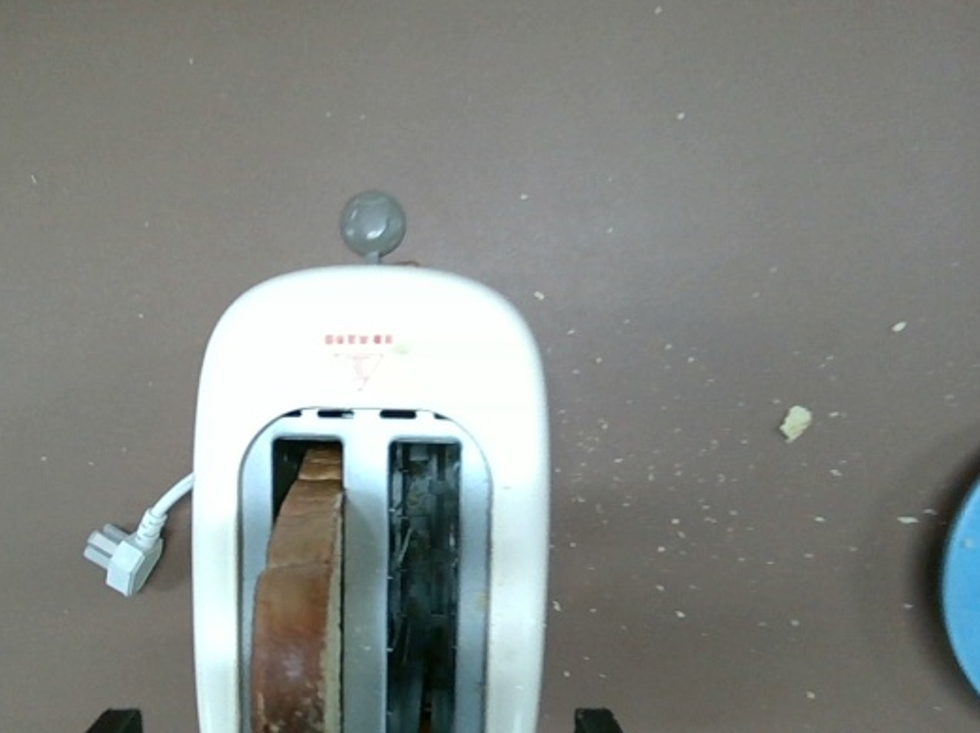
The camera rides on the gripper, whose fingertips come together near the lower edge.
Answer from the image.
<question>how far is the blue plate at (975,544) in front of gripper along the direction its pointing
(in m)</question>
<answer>0.232 m</answer>
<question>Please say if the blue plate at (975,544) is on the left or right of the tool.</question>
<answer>right</answer>
